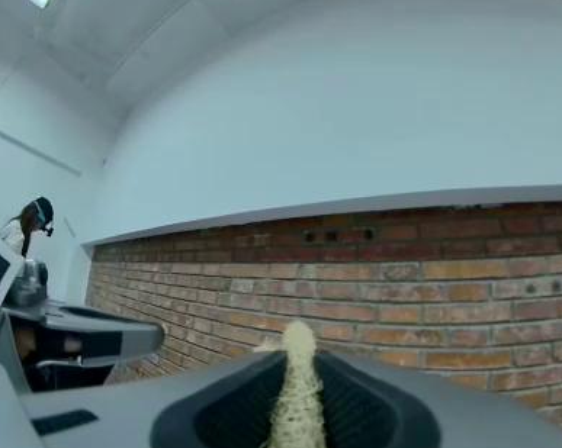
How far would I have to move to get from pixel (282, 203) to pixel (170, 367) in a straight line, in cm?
The distance is about 88.7 centimeters.

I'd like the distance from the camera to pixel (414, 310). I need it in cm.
Around 48.2 centimeters.

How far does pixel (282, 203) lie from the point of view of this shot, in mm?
Somewhere near 640 millimeters.

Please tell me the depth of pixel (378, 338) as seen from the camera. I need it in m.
It's roughly 0.502 meters from the lens.

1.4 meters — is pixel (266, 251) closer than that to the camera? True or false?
true

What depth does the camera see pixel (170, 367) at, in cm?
Its depth is about 82.9 centimeters.

